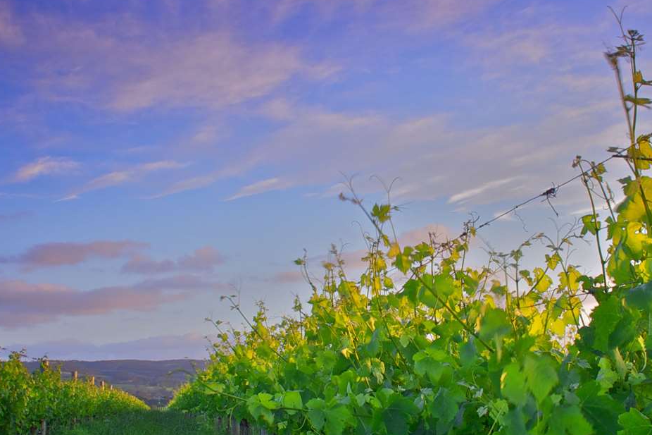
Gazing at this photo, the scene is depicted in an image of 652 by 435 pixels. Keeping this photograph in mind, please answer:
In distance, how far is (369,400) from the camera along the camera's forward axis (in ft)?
12.4

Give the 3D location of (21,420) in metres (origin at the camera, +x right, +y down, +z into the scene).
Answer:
(-6.50, 4.39, 15.97)

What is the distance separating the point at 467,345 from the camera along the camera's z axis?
102 inches

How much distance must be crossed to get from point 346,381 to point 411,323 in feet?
4.60

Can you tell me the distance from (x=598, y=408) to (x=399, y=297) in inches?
88.7

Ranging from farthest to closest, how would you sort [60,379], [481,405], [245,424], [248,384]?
[60,379], [245,424], [248,384], [481,405]

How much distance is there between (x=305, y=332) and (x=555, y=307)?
5036 mm

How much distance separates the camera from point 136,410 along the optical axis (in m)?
38.7

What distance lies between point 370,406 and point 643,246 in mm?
2015

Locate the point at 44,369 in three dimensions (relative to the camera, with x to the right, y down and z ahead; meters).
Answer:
(-7.43, 4.07, 19.84)

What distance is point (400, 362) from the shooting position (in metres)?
4.70

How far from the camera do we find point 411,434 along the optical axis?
3.67m

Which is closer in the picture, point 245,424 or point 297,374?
point 297,374

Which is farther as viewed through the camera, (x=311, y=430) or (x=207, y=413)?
(x=207, y=413)

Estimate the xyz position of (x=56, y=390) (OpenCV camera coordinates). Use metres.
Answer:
(-7.20, 4.69, 20.00)

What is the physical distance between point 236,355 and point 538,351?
8980mm

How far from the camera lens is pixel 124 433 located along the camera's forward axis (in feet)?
61.7

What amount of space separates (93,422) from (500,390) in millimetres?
27901

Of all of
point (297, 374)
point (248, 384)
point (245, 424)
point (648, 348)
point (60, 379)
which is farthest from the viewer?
point (60, 379)

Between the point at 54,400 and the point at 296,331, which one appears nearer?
the point at 296,331

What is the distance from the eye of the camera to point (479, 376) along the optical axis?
333 cm

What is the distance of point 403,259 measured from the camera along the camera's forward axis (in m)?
3.89

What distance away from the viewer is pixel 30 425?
17.6 m
